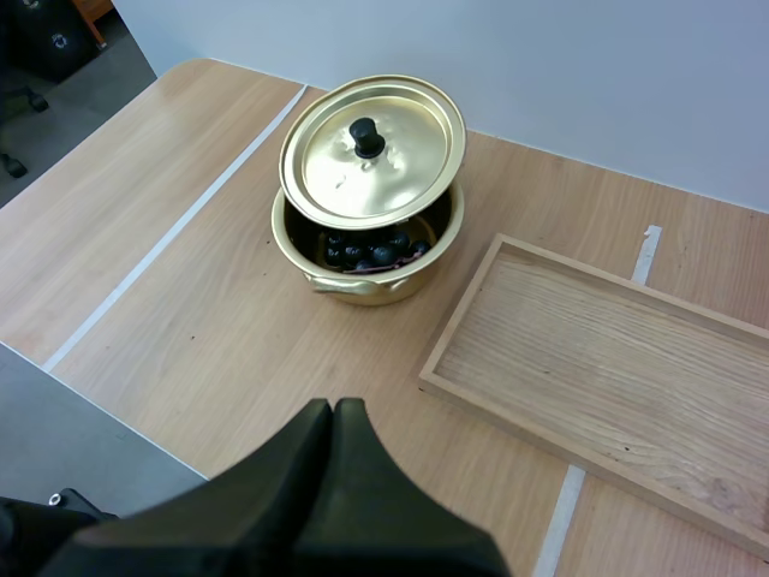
Can you work out the 3D position of the lid relative to the camera? Please use x right, y forward, z up and give the numbers in millimeters. -> (-10, 383, 116)
